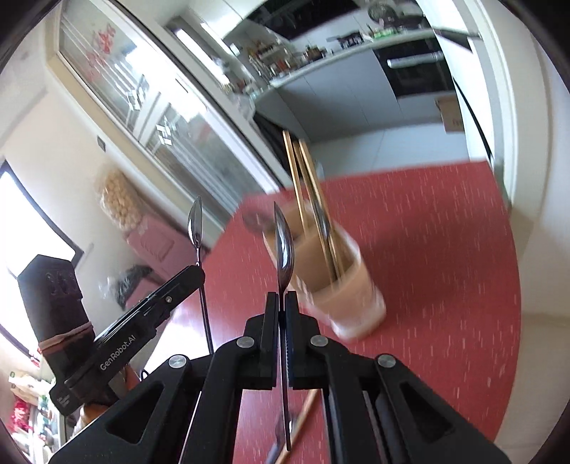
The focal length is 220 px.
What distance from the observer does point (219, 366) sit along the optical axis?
2.51 inches

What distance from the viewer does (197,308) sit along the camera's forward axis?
1.686 ft

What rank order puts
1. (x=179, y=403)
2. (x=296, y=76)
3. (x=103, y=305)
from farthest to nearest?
(x=296, y=76)
(x=103, y=305)
(x=179, y=403)

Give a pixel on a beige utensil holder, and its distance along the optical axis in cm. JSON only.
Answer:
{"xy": [342, 286], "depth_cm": 18.6}

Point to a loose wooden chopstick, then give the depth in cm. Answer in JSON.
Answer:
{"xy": [303, 418], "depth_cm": 21.7}

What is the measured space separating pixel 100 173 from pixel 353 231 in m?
1.602

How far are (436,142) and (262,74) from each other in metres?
1.753

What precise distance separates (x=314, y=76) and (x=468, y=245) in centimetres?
181.5

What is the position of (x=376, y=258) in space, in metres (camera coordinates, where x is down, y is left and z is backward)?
(0.022, -0.150, -0.319)

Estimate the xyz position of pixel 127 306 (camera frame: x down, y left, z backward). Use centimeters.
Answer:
(44.2, 107.6, -123.3)

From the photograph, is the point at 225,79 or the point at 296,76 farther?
the point at 225,79

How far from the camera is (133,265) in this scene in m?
1.361

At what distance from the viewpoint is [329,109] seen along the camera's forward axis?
1630mm

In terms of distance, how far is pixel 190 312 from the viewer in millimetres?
519

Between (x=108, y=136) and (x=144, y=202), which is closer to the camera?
(x=108, y=136)

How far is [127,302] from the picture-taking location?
4.052ft

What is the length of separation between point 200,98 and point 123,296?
141.1 cm

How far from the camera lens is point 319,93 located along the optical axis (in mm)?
1539

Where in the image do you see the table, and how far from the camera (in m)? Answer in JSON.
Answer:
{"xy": [445, 250], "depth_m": 0.248}

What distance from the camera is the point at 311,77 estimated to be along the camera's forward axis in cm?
142.5
